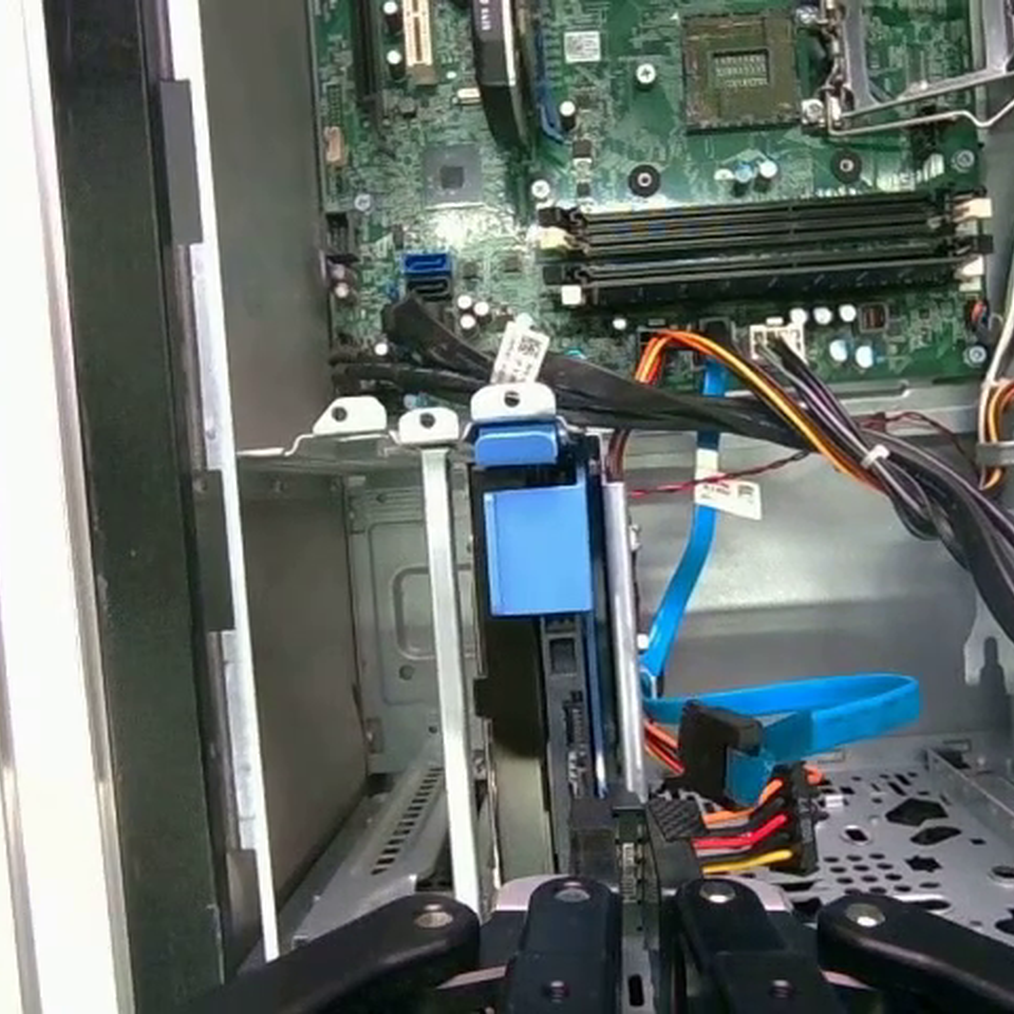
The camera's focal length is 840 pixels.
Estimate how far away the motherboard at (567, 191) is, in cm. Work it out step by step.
Actual span ~ 24.0 cm
Edge pixels: (322, 191), (979, 191)
Span in pixels = 979 - 322 = 657 px
Distance = focal length * actual span / span in pixels = 840 * 24.0 / 657 = 30.7 cm
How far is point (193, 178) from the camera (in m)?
0.16
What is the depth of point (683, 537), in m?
0.33
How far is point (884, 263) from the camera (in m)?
0.29
